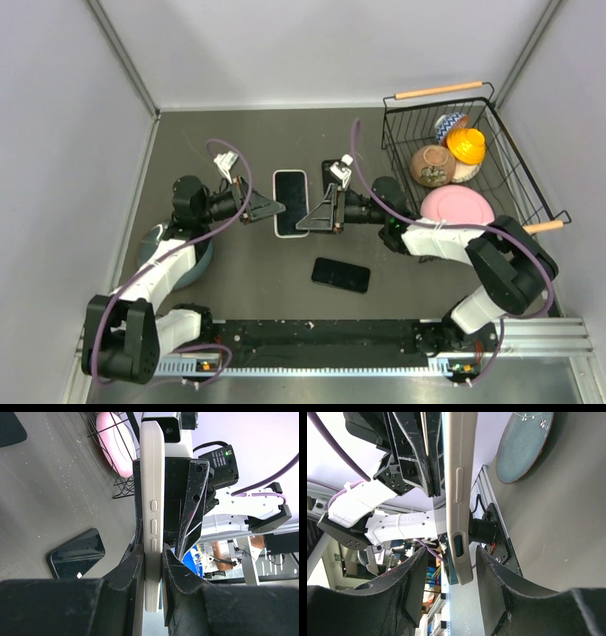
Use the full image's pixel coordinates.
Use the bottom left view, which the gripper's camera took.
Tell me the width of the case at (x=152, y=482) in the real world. In reality, the case at (x=152, y=482) is 1.2 cm wide.
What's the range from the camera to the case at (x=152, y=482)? The distance between the lens and the case at (x=152, y=482) is 10.2 cm.
